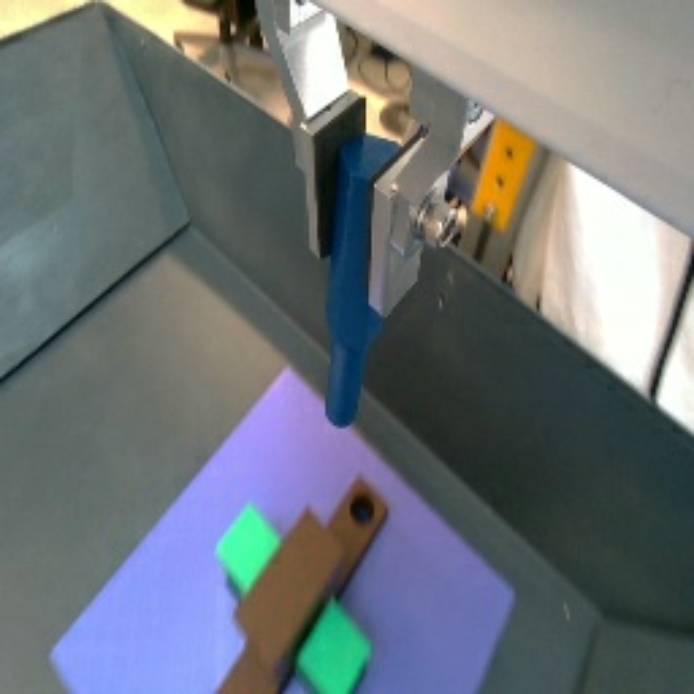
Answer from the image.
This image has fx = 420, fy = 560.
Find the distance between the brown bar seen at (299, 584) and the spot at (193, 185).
394mm
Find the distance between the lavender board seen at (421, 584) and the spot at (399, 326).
165mm
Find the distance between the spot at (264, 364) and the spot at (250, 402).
37mm
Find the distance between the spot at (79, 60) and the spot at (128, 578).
421mm
